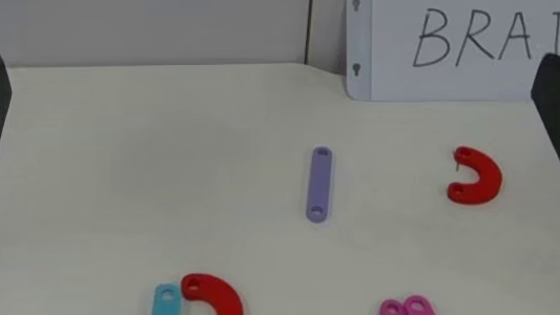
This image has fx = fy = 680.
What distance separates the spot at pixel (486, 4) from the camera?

0.669 m

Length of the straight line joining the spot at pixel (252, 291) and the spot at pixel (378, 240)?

0.112 m

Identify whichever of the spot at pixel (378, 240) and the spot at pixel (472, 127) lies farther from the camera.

the spot at pixel (472, 127)

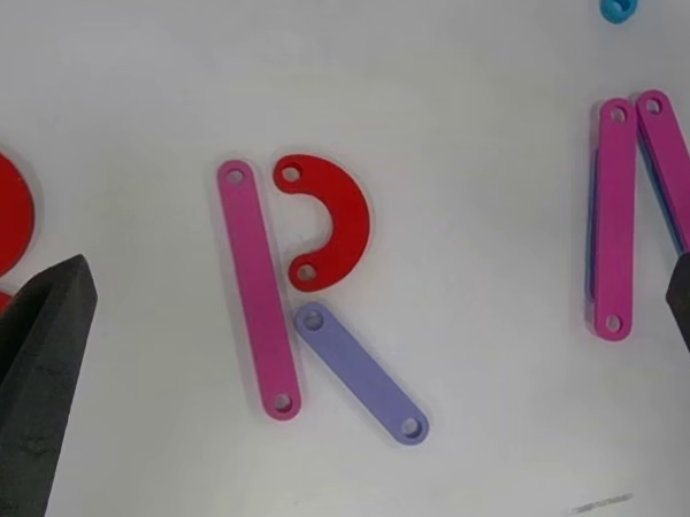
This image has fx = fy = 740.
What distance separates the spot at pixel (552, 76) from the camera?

0.415 m

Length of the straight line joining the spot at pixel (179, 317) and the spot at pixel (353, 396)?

0.093 m

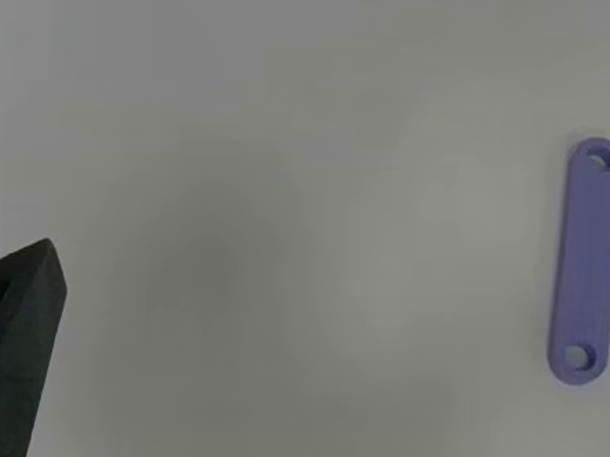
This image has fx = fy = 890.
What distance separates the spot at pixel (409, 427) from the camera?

0.278 m

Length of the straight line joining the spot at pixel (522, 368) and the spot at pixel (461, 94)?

0.103 m

